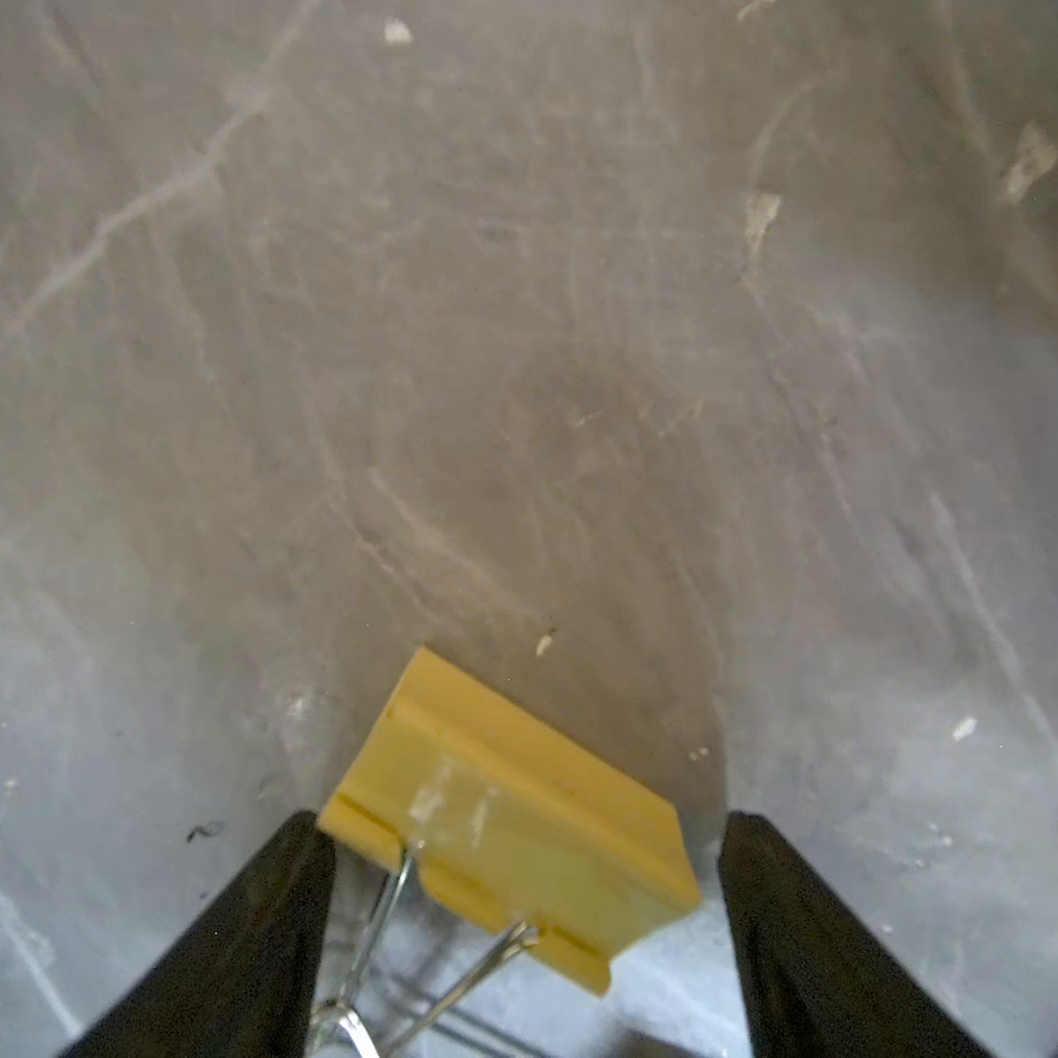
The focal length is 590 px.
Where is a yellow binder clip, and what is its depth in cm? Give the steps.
Location: (505, 812)
Opposite edges: (325, 805), (609, 983)
Size in pixels = sqrt((609 - 325)^2 + (983 - 805)^2) = 335 px
Physical size ≈ 5.2 cm
Distance from the camera = focal length * physical size / size in pixels = 590 * 5.2 / 335 = 9.2 cm
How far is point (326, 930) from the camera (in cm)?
10.4
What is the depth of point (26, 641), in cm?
9.8
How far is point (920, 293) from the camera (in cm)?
9.5
